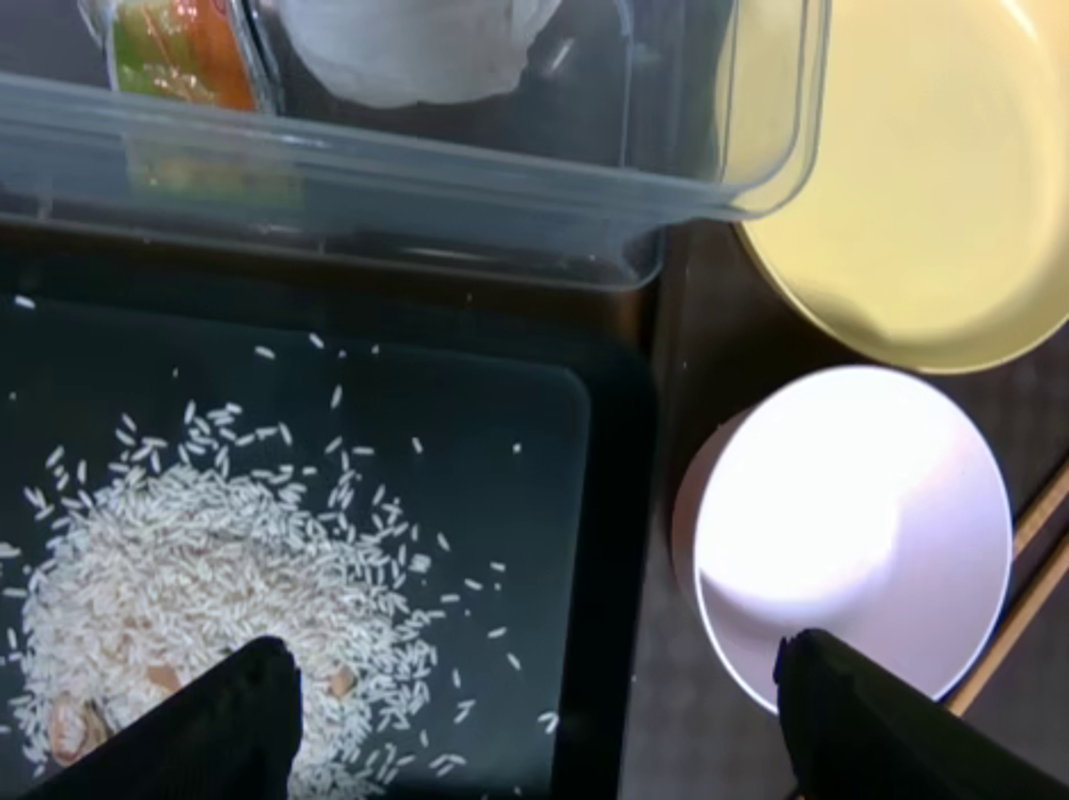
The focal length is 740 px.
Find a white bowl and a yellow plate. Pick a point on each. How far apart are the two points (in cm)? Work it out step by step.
White bowl: pixel (853, 523), depth ≈ 28.7 cm
Yellow plate: pixel (933, 249), depth ≈ 30.1 cm
Difference across the image ≈ 11.7 cm
Depth difference = 30.1 − 28.7 = 1.4 cm
Straight-line distance = √(difference across the image² + depth difference²) = √(11.7² + 1.4²) = 11.8 cm
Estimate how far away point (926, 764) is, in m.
0.062
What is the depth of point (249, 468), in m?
0.241
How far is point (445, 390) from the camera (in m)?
0.257
